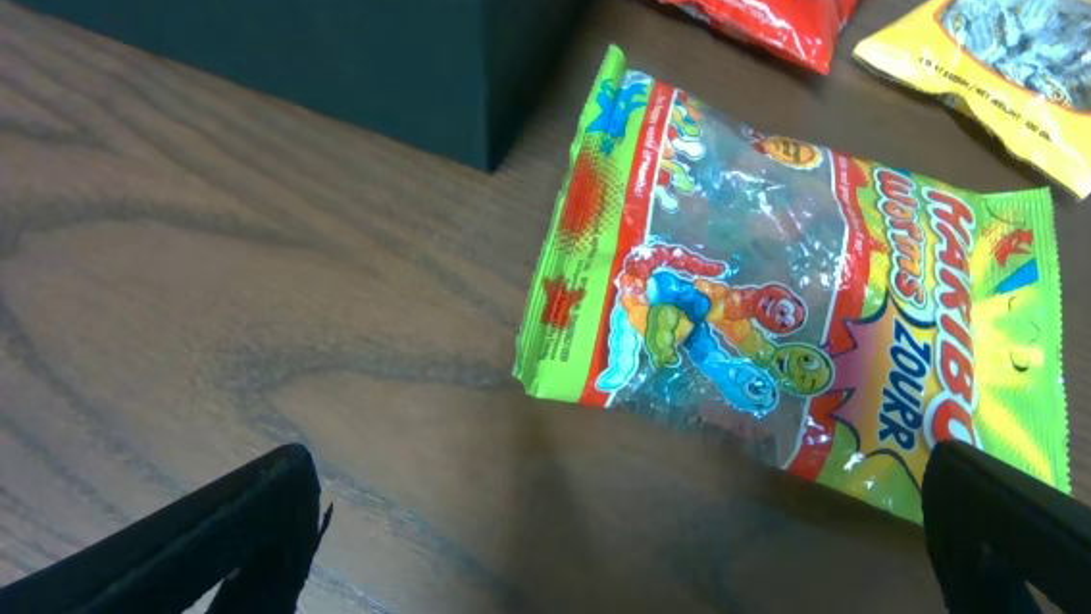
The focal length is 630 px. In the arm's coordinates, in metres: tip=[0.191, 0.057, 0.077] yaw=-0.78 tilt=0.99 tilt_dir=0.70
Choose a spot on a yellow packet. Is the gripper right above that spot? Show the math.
Yellow packet: at (1032, 43)
Where the gripper would land: (564, 564)
Error right in the image ≈ 0.198 m
Error up in the image ≈ 0.210 m
Image right, in the arm's axes = (cos(yaw), sin(yaw)) = (cos(-0.78), sin(-0.78)) = (0.711, -0.703)
Image up, in the arm's axes = (-sin(yaw), cos(yaw)) = (0.703, 0.711)
Move = error right × image right + error up × image up = 0.198 × (0.711, -0.703) + 0.210 × (0.703, 0.711) = (0.288, 0.010) m
New position = tip + move = (0.191, 0.057) + (0.288, 0.010) = (0.479, 0.067) m
Distance to move = √(0.288² + 0.010²) = 0.288 m
Lined up (within 0.02 m)? 0.288 ≥ 0.02, so no
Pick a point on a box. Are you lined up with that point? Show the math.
Box: at (387, 20)
Where the gripper would land: (564, 564)
Error right in the image ≈ -0.061 m
Error up in the image ≈ 0.135 m
Image right, in the arm's axes = (cos(yaw), sin(yaw)) = (cos(-0.78), sin(-0.78)) = (0.711, -0.703)
Image up, in the arm's axes = (-sin(yaw), cos(yaw)) = (0.703, 0.711)
Move = error right × image right + error up × image up = -0.061 × (0.711, -0.703) + 0.135 × (0.703, 0.711) = (0.052, 0.139) m
New position = tip + move = (0.191, 0.057) + (0.052, 0.139) = (0.243, 0.196) m
Distance to move = √(0.052² + 0.139²) = 0.148 m
Lined up (within 0.02 m)? 0.148 ≥ 0.02, so no
